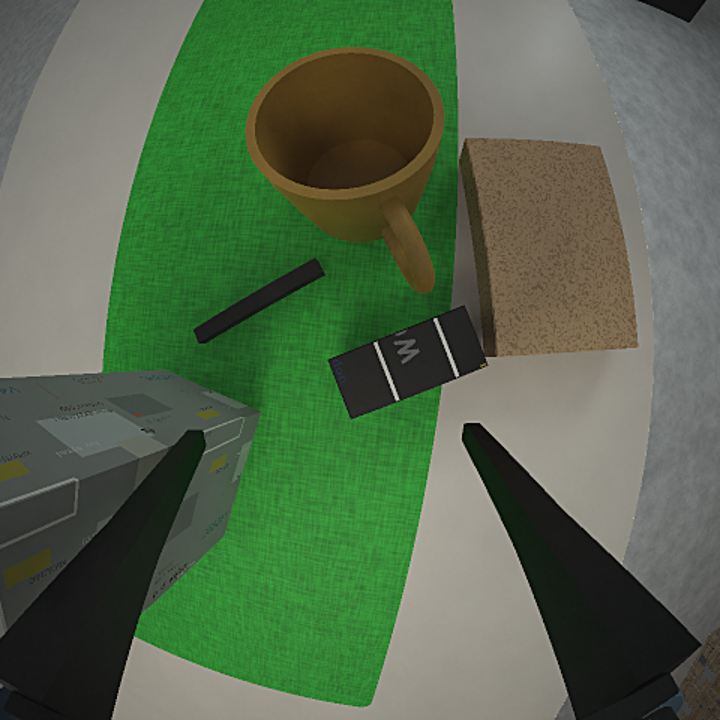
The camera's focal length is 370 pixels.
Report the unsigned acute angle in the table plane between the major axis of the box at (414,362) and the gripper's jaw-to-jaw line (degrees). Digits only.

20

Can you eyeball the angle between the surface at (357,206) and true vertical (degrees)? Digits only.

3

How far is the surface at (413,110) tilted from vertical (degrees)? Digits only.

5

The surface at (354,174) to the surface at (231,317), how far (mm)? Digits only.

117

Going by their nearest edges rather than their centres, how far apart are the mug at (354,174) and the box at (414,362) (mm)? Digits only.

13

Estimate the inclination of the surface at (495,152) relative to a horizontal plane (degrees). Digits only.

0

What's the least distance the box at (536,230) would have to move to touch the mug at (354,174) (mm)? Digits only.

24

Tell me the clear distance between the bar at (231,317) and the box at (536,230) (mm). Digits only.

91

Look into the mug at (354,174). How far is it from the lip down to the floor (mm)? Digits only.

75

